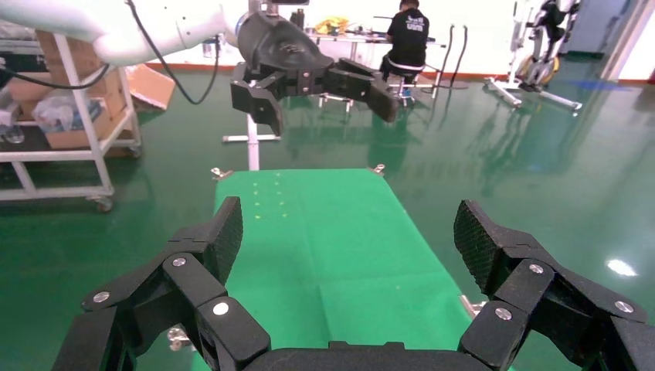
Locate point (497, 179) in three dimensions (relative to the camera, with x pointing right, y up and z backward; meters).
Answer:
(1.381, 0.079, -2.770)

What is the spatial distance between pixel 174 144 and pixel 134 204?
89.2 cm

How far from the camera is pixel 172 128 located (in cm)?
316.2

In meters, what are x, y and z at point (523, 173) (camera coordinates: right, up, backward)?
(1.650, 0.134, -2.856)

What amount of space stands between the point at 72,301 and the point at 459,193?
246.5 cm

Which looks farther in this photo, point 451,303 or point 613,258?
point 613,258

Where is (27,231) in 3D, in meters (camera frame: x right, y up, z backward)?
(-1.728, -0.241, -1.906)

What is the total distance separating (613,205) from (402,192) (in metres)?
1.585

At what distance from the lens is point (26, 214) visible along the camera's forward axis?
6.661 ft

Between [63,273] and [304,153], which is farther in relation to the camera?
[304,153]

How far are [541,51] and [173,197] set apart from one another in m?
4.676

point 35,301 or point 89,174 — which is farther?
point 89,174

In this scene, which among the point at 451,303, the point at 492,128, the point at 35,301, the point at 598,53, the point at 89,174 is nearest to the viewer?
the point at 451,303

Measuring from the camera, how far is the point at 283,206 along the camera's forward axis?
3.408 ft

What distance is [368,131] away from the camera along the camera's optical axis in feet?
11.631

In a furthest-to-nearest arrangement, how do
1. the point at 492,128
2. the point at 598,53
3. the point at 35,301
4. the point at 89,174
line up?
1. the point at 598,53
2. the point at 492,128
3. the point at 89,174
4. the point at 35,301

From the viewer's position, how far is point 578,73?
541.7cm

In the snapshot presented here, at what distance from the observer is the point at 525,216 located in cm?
236.4

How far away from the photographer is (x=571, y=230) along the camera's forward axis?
88.54 inches

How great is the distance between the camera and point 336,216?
992mm

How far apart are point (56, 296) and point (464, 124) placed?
3.688 meters

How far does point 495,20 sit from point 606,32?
2.163 metres

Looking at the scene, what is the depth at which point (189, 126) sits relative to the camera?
321.9 cm
